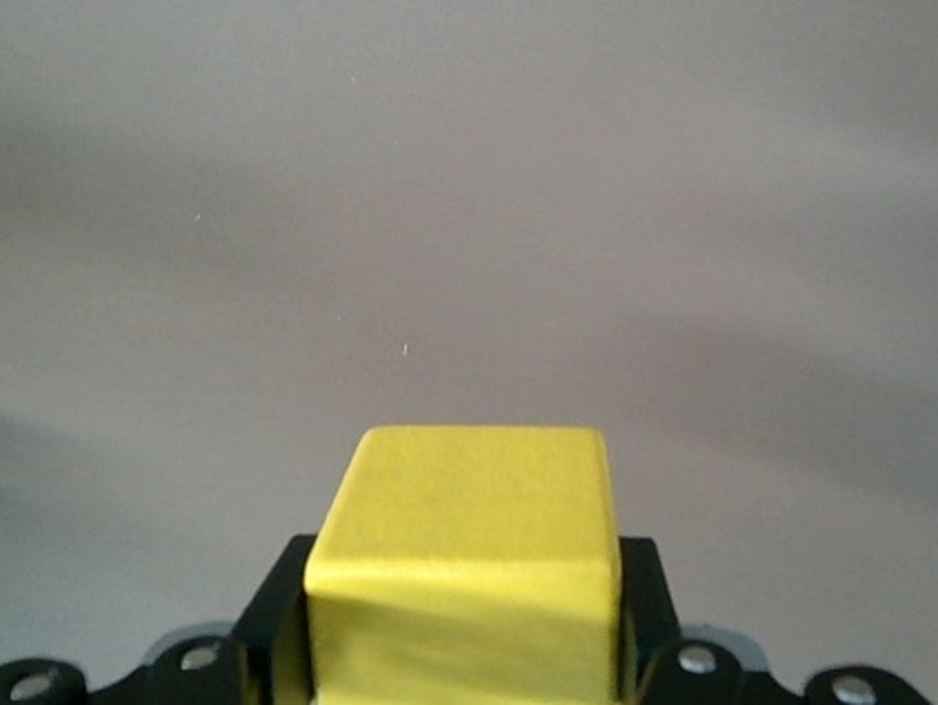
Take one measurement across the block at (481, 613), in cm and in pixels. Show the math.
Actual size ≈ 4.8 cm
Endpoints: (307, 613), (619, 613)
Size in pixels = 619 − 307 = 312 px
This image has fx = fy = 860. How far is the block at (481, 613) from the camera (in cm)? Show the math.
Depth = focal length × actual size ÷ size in pixels = 860 × 4.8 ÷ 312 = 13.2 cm
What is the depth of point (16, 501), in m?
0.52
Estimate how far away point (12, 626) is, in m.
0.55
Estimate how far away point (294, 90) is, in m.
0.43
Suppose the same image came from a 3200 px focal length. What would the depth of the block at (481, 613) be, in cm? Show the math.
Depth = focal length × actual size ÷ size in pixels = 3200 × 4.8 ÷ 312 = 49.2 cm
